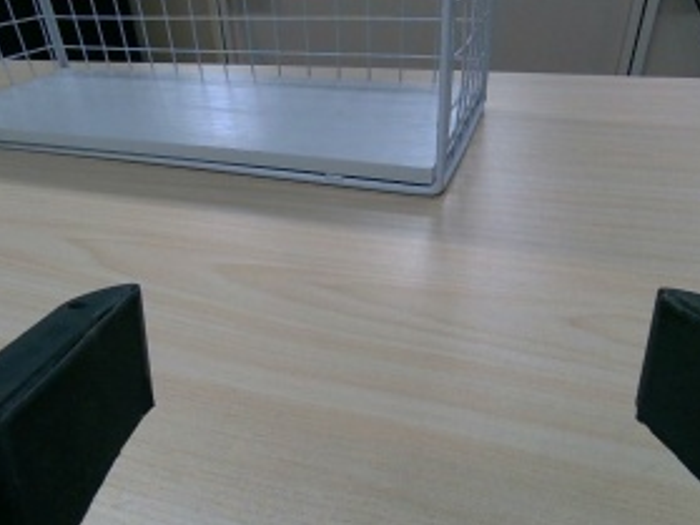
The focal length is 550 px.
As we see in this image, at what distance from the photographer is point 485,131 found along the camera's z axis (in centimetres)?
36.5

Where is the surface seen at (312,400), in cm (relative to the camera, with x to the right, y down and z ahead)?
(-1.2, 4.4, 17.3)

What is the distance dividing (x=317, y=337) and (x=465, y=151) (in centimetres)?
18.7

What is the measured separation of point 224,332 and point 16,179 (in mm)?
219

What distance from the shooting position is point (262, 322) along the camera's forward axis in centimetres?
20.7

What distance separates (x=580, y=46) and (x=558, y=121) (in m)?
1.22

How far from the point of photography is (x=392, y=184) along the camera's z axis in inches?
11.51

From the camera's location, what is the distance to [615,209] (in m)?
0.27

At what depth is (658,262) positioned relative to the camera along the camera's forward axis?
0.23 meters

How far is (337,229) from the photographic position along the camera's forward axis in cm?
26.4

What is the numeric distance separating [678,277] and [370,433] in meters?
0.15

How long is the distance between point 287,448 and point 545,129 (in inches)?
11.38

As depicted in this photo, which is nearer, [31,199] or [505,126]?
[31,199]

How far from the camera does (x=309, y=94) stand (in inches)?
16.31

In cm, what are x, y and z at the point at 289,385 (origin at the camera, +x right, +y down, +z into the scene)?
(-2.0, 4.1, 17.9)

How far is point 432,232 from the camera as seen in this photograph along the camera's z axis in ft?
0.84

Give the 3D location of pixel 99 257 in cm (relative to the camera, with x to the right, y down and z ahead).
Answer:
(-11.7, -0.2, 25.1)

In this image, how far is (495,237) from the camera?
25.2 centimetres

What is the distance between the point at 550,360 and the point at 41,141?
35.0 cm

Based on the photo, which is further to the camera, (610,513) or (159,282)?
(159,282)

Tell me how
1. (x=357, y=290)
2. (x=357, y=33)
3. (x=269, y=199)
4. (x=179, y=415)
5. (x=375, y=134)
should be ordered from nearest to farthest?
(x=179, y=415) → (x=357, y=290) → (x=269, y=199) → (x=375, y=134) → (x=357, y=33)

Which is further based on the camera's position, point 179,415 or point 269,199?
point 269,199

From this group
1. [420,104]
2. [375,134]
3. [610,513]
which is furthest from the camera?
[420,104]
